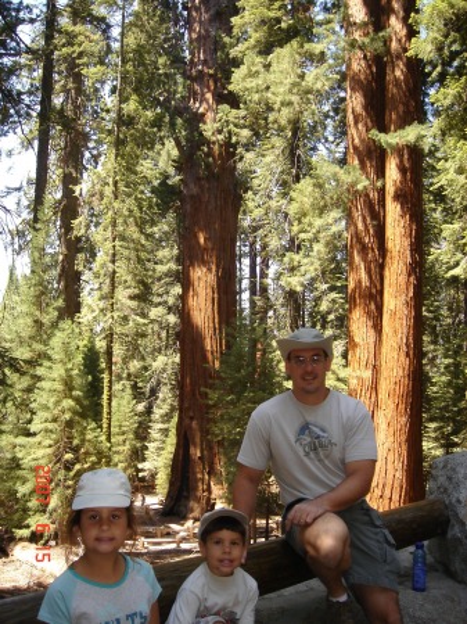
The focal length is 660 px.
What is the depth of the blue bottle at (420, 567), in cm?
459.4
